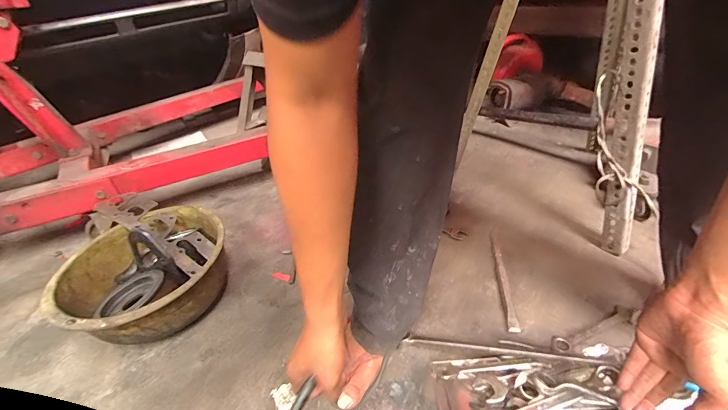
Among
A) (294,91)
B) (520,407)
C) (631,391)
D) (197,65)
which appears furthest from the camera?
(197,65)

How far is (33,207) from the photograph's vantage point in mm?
805

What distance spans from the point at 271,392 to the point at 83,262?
0.475 m

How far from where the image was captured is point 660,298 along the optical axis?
1.128ft

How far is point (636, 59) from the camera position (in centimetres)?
58.3

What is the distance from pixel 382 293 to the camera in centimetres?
53.5

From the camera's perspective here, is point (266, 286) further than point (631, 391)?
Yes

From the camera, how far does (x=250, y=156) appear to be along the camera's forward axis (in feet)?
3.239

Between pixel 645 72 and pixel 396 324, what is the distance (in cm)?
59.5

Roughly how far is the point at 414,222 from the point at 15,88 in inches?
41.10

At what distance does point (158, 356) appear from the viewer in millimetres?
634

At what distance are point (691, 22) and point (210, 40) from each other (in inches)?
58.03

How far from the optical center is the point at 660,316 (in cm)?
34.2

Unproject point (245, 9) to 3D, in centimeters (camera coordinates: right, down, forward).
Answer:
(-43.0, -71.0, 124.8)

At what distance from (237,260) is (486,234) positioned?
0.592 metres

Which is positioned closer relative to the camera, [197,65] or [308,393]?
[308,393]

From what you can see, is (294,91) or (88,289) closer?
(294,91)

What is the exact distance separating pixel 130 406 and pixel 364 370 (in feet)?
1.291

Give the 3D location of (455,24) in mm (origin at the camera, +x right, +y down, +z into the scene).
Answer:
(98, -193, 366)

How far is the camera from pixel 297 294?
0.720 m

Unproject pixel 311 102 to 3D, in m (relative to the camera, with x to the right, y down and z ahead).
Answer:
(-0.042, -0.081, 0.273)

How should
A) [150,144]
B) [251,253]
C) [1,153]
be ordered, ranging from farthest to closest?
[150,144] > [1,153] > [251,253]

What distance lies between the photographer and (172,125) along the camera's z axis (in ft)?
5.039
